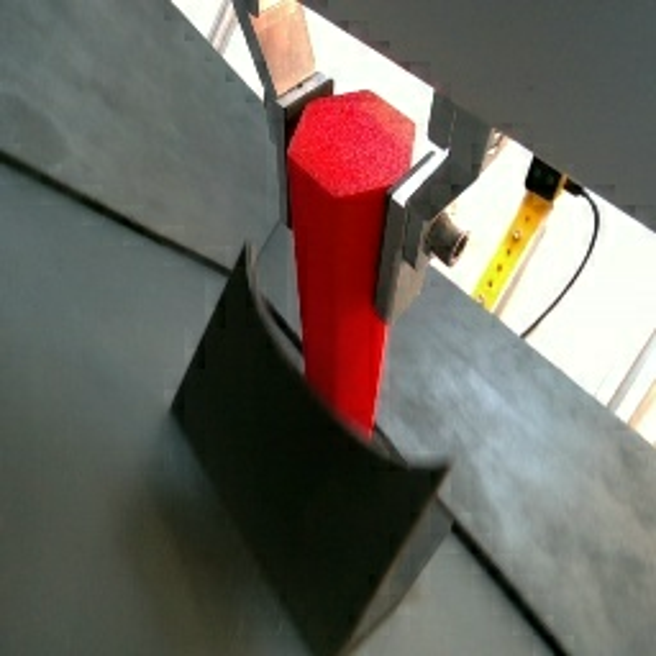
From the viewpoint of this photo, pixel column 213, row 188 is 45.9 centimetres away.
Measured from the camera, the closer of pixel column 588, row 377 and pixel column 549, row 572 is pixel column 549, row 572.
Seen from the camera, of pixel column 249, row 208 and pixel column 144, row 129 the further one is pixel column 249, row 208.
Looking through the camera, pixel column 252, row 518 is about 17.0 centimetres away.
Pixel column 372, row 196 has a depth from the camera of 11.1 centimetres.
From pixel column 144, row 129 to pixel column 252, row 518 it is 33.1 centimetres.
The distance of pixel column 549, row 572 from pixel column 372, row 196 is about 31.4 centimetres.
